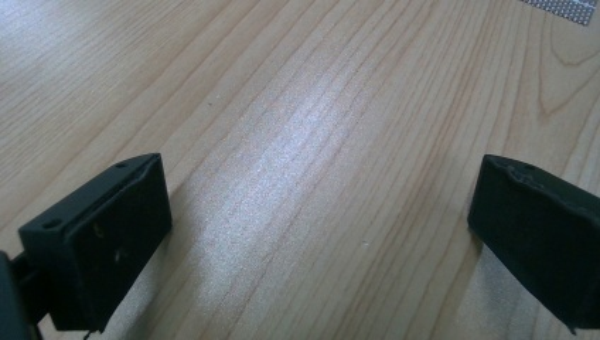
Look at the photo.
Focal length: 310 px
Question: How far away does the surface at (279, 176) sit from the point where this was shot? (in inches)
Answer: It's about 4 inches away.

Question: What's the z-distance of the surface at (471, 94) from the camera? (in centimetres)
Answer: Somewhere near 12 centimetres.

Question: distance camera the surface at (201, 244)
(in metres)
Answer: 0.09 metres.

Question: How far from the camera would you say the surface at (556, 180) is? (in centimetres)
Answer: Approximately 7 centimetres.

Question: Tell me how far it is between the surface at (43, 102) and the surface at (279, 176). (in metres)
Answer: 0.09 metres

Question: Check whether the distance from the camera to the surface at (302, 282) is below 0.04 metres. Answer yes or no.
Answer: no

